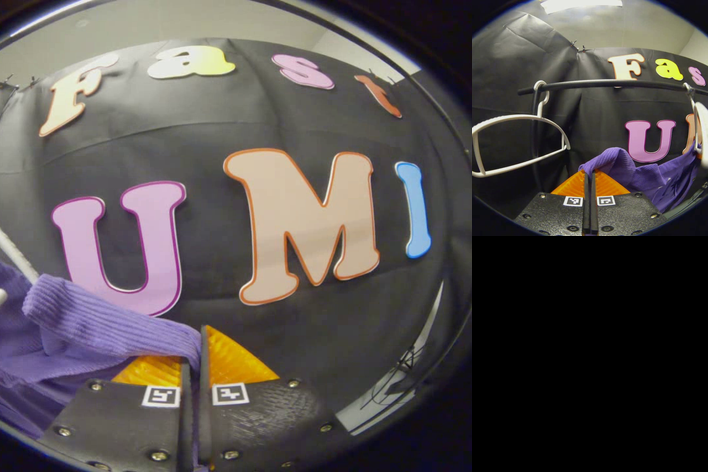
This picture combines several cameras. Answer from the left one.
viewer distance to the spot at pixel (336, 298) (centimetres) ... 38.5
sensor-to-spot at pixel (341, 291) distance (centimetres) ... 38.6
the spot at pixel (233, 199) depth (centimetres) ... 35.1
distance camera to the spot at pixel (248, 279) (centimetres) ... 35.7
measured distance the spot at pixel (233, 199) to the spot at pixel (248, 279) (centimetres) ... 15.8
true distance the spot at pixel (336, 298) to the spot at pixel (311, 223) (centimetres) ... 18.6
